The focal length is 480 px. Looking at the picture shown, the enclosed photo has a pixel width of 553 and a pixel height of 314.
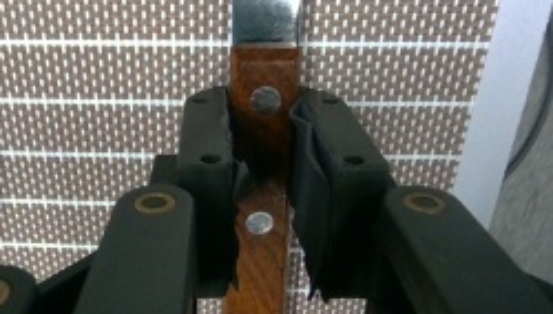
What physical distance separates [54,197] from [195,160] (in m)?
0.05

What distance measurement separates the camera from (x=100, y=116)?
0.332 ft

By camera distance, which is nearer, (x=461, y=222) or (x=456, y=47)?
(x=461, y=222)

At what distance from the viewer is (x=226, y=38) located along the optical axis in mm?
94

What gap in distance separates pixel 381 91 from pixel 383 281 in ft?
0.14

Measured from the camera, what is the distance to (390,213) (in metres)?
0.07

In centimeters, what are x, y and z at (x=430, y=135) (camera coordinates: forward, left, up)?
(11.0, -3.4, 0.5)

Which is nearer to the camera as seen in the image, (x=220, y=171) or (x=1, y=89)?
(x=220, y=171)

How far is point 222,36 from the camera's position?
0.09 m

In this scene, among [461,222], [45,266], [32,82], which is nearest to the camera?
[461,222]

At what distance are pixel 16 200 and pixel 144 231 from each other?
6.3 centimetres

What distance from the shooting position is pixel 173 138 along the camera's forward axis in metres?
0.10

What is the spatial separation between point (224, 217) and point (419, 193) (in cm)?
3.1

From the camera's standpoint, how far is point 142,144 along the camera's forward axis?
4.14 inches

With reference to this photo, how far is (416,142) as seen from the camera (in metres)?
0.11

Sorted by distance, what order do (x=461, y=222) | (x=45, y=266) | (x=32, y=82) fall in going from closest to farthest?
(x=461, y=222) → (x=32, y=82) → (x=45, y=266)

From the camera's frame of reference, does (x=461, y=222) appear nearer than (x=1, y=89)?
Yes

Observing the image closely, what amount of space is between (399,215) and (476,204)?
56 millimetres

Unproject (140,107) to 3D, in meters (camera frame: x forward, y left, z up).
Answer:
(0.101, 0.029, 0.011)

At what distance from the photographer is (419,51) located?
101mm

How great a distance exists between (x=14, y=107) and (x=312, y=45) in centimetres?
6.5

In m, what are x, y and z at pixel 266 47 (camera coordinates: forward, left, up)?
(0.089, 0.002, 0.020)

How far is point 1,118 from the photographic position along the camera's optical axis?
0.10 metres
